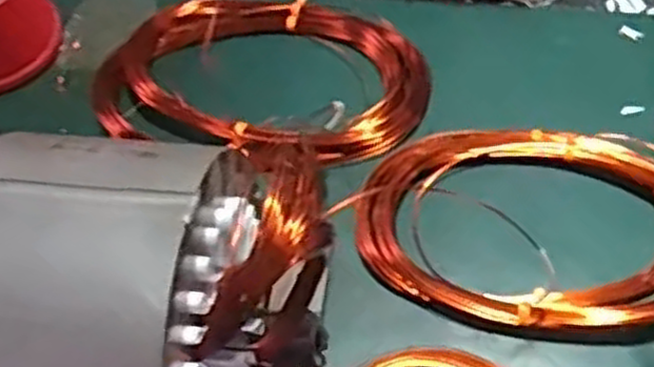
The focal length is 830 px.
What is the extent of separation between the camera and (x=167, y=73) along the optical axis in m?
0.63

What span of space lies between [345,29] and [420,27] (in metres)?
0.07

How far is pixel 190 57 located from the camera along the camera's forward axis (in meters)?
0.64

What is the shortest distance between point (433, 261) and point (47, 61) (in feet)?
1.04

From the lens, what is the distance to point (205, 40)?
2.101ft

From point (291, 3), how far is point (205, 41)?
0.07 metres

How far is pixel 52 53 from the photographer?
629 mm

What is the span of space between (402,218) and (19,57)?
0.968 ft

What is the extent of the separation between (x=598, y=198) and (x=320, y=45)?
231mm

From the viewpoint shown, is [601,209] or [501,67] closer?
[601,209]

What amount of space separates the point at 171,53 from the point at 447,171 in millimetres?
231

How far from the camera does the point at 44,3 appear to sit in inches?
24.52

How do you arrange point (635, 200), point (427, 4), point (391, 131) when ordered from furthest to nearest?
point (427, 4) > point (391, 131) > point (635, 200)

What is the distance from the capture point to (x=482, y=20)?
0.64 meters

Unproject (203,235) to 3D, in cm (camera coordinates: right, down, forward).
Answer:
(-4.6, 2.0, 32.2)

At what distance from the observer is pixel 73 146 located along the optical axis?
34.6cm

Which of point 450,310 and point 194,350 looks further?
point 450,310

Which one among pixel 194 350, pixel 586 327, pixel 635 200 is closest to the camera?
pixel 194 350

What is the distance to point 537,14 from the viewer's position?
0.64 m

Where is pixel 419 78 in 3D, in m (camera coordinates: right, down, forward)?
(0.065, -0.073, 0.577)

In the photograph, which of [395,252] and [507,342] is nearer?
[507,342]

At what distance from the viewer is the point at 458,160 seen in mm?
535

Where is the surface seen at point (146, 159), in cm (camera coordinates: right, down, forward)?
(-6.8, -0.9, 33.0)
